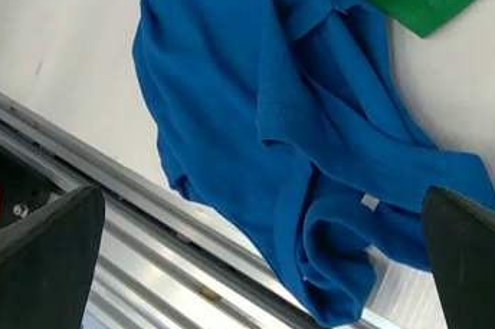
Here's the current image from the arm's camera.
How far in front of the tool tip does the blue garment at (262, 91) sit along the tool axis, ignoring sideways offset? (in centimetres) Answer in JSON.
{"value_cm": 17.6}
